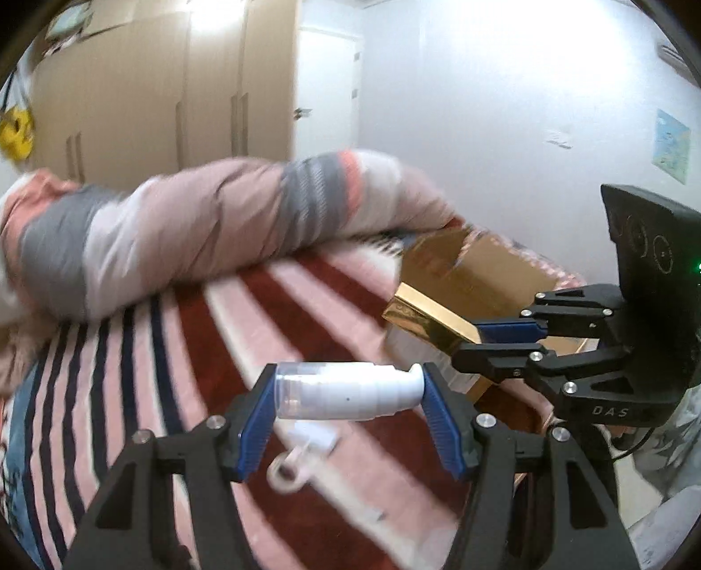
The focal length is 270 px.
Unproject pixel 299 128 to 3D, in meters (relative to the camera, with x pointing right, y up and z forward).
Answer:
(-0.516, 1.607, 2.435)

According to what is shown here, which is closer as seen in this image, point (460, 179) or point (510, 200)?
point (510, 200)

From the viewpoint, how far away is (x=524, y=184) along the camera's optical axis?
1602 mm

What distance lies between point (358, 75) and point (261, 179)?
9.394 feet

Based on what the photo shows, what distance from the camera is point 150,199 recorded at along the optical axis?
423mm

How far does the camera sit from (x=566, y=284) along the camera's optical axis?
1.907 ft

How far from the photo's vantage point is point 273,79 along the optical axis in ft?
5.20

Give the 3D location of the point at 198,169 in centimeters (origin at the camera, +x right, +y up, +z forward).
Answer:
(-33.3, 25.8, 49.6)

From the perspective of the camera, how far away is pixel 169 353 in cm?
37.0

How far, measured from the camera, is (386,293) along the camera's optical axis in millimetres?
522

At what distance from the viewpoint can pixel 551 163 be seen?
1368 millimetres

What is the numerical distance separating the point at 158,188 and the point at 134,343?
1.041 ft

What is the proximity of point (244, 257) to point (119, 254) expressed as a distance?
28.0cm

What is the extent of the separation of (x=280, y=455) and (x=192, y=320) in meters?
0.32

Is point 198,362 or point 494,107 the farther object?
point 494,107

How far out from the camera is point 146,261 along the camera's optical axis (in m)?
0.40

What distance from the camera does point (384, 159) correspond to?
68.4 centimetres

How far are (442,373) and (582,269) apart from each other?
1899mm

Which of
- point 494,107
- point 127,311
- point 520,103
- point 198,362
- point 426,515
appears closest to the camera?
point 426,515

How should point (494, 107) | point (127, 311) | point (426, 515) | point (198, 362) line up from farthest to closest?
point (494, 107), point (127, 311), point (198, 362), point (426, 515)

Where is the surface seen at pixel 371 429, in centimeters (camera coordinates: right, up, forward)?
(2.5, -16.9, 29.0)

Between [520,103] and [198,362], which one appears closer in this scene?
[198,362]

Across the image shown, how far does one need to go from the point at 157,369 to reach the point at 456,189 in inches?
92.27
